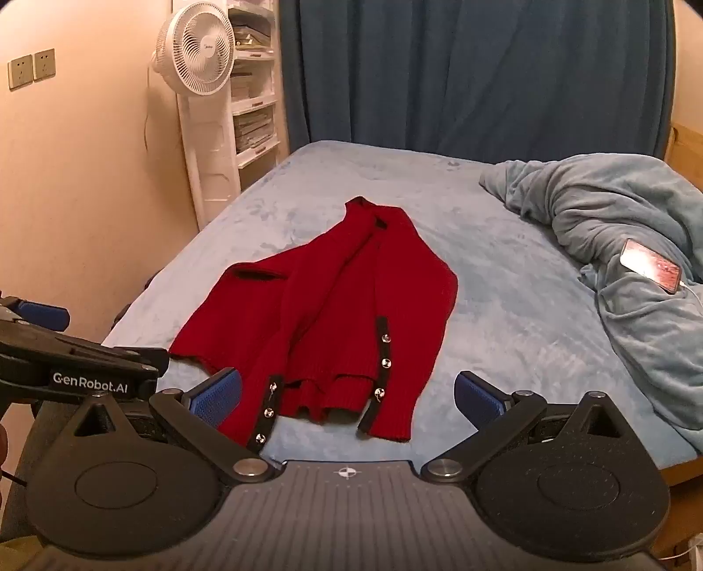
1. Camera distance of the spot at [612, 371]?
Around 47.7cm
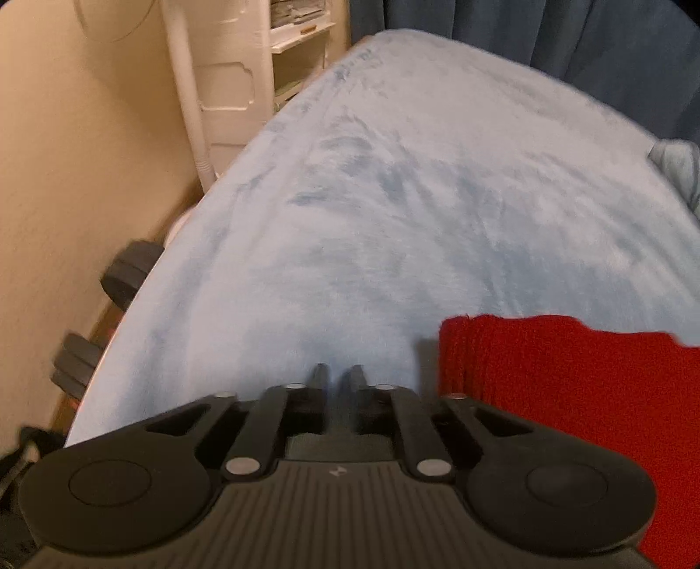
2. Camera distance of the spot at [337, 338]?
Around 18.9cm
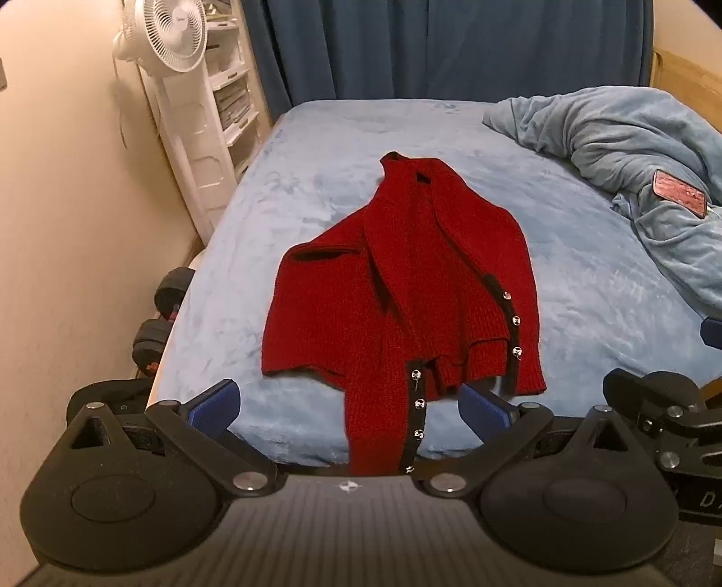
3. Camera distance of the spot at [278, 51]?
Around 121.6cm
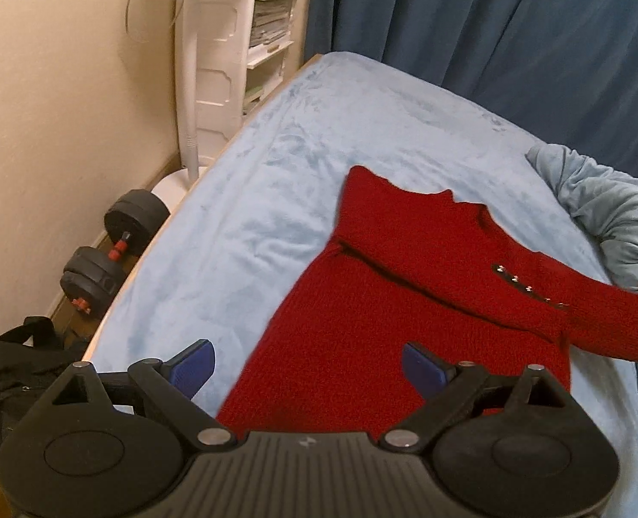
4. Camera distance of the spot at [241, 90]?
Around 89.9cm
